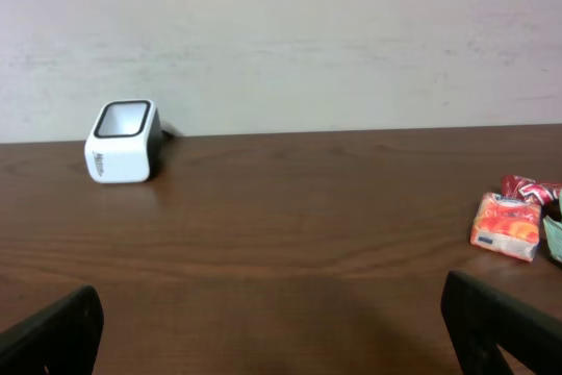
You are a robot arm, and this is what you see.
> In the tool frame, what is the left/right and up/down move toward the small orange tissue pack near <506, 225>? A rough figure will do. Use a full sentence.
The sideways and vertical offset from the gripper's axis to the small orange tissue pack near <506, 225> is 9 inches to the right and 4 inches down.
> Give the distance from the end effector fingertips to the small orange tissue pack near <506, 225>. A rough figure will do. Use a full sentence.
The Euclidean distance from the gripper fingertips to the small orange tissue pack near <506, 225> is 13 inches.
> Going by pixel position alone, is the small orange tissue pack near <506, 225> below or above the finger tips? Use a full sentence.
The small orange tissue pack near <506, 225> appears above the finger tips in the 2D image.
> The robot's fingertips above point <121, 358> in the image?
Yes.
